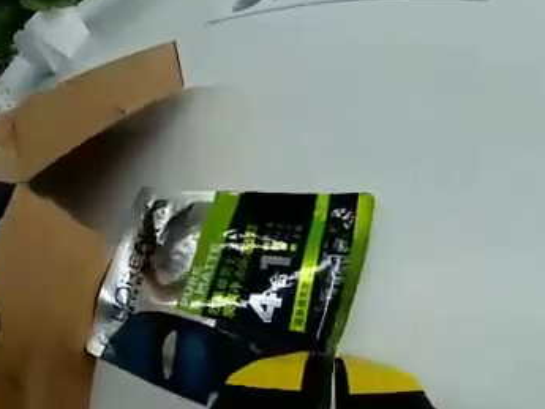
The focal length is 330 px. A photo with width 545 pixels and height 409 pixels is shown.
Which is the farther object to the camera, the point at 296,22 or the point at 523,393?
the point at 296,22

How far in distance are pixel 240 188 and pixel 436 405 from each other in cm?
15.3

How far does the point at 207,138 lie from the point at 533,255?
211mm

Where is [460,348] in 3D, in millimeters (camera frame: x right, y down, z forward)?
(76, 61, 113)

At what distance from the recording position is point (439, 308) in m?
0.124

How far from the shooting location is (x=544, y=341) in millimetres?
97

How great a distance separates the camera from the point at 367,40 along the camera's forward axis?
22.4 centimetres

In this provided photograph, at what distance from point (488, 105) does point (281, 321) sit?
6.60 inches

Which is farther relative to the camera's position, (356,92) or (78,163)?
(78,163)

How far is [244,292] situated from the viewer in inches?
6.31

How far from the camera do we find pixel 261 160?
0.658 ft

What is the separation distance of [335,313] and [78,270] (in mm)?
149

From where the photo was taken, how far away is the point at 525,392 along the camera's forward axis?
0.091 metres

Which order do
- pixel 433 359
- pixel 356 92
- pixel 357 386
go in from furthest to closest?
pixel 356 92, pixel 433 359, pixel 357 386

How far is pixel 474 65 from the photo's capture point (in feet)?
0.583

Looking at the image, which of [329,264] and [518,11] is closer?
[329,264]

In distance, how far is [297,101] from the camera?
21.5 cm

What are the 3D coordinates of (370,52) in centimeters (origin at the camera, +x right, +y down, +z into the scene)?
(6.8, -11.1, 21.6)

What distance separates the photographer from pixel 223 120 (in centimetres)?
23.2

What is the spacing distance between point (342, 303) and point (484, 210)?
0.081 metres

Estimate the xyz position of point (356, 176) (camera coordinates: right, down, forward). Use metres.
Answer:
(0.044, -0.015, 0.171)

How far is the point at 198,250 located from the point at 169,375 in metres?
0.071

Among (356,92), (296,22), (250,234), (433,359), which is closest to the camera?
(433,359)
